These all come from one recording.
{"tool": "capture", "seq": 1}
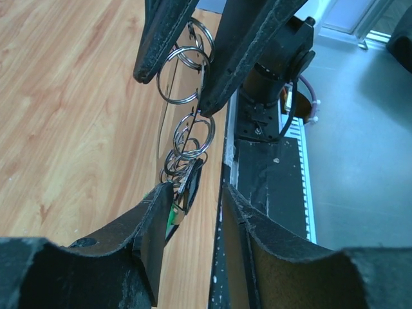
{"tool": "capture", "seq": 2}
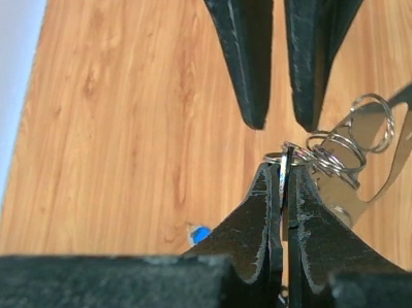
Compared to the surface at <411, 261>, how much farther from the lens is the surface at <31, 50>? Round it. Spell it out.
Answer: forty-six centimetres
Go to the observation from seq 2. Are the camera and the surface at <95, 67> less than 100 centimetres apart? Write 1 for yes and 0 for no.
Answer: 1
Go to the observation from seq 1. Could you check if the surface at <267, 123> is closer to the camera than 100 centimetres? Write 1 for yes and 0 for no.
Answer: 1
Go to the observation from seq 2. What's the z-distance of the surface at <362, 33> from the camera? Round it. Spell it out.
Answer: forty-five centimetres
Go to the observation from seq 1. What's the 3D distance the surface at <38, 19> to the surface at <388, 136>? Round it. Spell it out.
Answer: sixty-six centimetres
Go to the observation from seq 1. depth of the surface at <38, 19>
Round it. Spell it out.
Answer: forty-nine centimetres
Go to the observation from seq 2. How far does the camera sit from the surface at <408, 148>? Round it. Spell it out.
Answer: forty centimetres
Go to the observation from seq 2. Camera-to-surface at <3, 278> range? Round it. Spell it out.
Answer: four centimetres
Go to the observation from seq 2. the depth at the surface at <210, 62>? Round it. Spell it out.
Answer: fifty-seven centimetres
